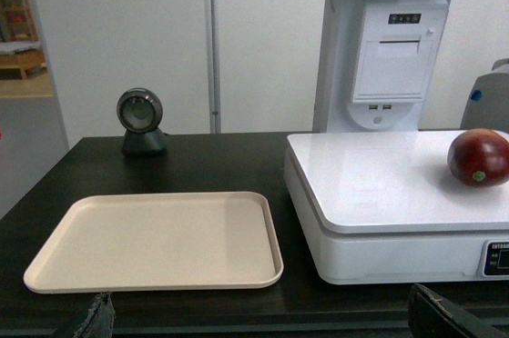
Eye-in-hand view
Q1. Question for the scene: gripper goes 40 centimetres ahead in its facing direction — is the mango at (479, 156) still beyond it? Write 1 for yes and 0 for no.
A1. 0

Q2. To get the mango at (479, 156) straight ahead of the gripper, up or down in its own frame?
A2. Go down.

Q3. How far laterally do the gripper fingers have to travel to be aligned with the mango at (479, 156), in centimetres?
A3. Best guess: 27 centimetres to the right.

